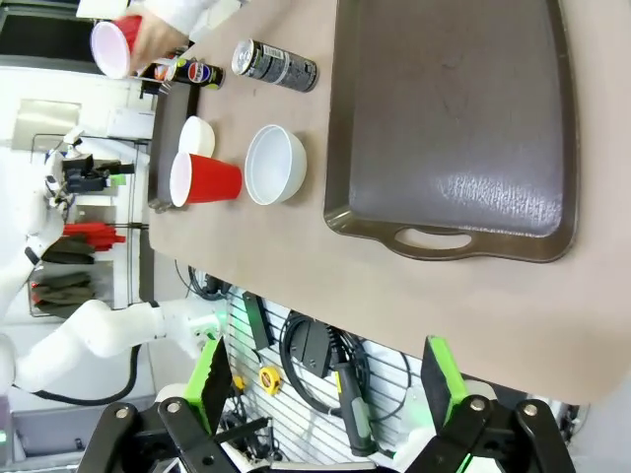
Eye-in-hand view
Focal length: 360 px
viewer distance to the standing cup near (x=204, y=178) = 22 inches
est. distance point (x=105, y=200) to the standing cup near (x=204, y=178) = 143 inches
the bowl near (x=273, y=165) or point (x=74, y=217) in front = the bowl near (x=273, y=165)
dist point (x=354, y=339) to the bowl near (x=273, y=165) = 13 inches
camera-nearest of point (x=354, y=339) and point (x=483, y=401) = point (x=483, y=401)
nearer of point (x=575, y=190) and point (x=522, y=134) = point (x=575, y=190)
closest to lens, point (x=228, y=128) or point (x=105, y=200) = point (x=228, y=128)
